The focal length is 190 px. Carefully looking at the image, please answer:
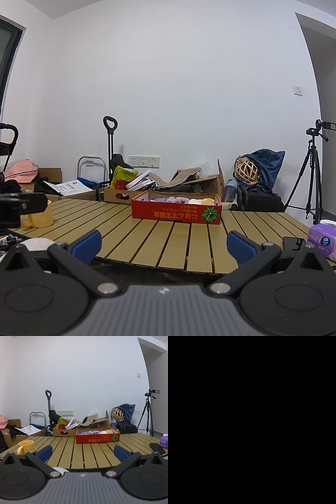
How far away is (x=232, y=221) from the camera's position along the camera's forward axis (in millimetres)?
682

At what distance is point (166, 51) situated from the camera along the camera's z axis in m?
1.49

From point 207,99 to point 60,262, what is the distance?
153.8 cm

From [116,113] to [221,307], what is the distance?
168.4 cm

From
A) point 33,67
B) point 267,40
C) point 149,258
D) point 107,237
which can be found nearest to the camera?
point 149,258

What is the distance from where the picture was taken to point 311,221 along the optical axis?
4.176ft

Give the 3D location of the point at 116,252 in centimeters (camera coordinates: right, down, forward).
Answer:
(-12.4, 19.9, 41.6)

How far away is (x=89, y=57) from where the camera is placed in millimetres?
1631

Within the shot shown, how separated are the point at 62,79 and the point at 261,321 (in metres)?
2.26

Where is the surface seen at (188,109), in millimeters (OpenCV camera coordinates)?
(158, -466, 1470)

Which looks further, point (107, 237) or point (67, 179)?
point (67, 179)

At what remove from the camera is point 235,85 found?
1.40m

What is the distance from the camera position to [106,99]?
62.83 inches

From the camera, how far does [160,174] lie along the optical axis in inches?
59.78

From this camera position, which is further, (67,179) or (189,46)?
(67,179)

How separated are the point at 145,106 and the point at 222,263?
1.40 m

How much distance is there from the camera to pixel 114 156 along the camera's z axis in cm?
135.6

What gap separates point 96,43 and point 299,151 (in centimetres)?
216.4

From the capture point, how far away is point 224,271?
342 millimetres

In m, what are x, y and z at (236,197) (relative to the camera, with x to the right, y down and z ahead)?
(0.362, 0.149, 0.958)

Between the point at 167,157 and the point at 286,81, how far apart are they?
1245mm

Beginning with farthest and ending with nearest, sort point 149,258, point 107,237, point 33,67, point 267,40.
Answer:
point 33,67 > point 267,40 > point 107,237 > point 149,258

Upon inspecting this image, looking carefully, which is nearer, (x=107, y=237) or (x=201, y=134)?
(x=107, y=237)
